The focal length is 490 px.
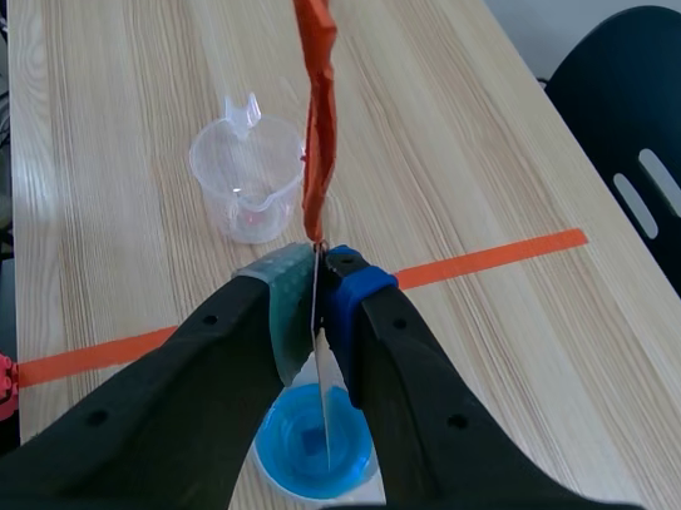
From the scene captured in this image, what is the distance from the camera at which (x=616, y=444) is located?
40.4cm

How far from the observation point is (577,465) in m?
0.394

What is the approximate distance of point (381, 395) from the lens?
8.4 centimetres

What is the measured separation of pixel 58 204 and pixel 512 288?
17.16 inches

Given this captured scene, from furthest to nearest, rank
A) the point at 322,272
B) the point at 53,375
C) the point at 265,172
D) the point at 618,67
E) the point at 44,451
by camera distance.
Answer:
the point at 618,67 → the point at 265,172 → the point at 53,375 → the point at 322,272 → the point at 44,451

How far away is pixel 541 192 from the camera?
52.4cm

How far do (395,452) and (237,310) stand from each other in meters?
0.037

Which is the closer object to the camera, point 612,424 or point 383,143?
point 612,424

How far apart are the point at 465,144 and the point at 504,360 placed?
0.814ft

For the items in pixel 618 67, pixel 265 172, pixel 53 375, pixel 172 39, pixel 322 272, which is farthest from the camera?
pixel 618 67

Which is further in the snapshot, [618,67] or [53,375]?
[618,67]

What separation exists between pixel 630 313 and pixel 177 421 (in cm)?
49.9

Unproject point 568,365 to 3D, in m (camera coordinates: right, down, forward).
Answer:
(0.208, 0.100, 0.434)

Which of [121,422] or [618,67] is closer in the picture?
[121,422]

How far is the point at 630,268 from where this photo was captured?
488mm

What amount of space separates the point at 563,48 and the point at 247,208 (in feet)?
2.999

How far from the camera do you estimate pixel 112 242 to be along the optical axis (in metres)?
0.455

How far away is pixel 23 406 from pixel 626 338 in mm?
520

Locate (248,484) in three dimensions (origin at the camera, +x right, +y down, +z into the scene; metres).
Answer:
(-0.068, 0.172, 0.370)

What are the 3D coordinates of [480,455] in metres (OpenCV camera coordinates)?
(0.018, 0.025, 0.060)

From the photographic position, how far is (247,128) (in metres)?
0.441

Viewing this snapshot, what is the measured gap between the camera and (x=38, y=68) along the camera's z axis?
544 mm

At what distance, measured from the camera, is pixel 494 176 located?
0.530 m
